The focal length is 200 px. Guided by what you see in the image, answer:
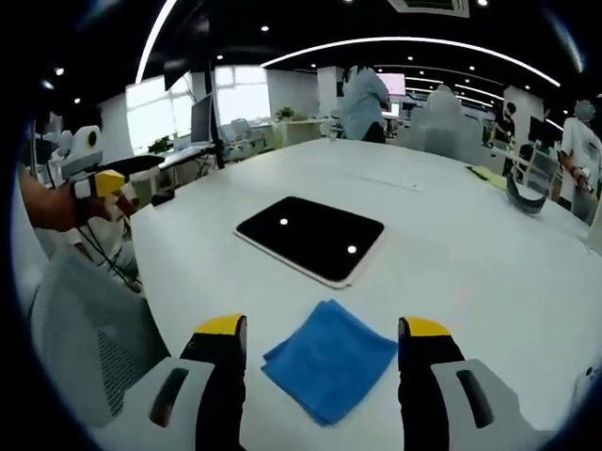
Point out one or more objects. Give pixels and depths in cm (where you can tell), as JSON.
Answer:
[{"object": "mirror", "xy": [309, 238]}, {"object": "white desk", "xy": [470, 272], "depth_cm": 22.0}, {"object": "cleaning cloth", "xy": [329, 359], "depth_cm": 15.4}]

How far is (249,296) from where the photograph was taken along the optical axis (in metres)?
0.23

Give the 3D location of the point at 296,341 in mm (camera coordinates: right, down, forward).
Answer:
(-15, 110, 172)

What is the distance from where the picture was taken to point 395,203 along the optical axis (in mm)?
404

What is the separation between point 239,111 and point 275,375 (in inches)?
214.52

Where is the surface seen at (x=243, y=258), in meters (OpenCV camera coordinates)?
(-0.106, 0.045, 0.287)

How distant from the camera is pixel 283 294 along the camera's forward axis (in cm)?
22.9

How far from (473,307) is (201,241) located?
447 millimetres

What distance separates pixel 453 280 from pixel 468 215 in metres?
0.23

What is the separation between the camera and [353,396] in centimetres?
12.2

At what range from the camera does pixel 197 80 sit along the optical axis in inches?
119.93

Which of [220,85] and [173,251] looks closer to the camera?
[173,251]

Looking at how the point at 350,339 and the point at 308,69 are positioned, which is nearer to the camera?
the point at 350,339

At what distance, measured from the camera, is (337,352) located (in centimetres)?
15.9

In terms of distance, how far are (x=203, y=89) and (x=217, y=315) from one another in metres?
5.21

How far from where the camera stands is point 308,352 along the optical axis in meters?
0.16

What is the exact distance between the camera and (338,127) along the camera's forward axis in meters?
4.52

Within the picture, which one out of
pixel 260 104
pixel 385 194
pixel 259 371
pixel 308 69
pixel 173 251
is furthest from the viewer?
pixel 308 69
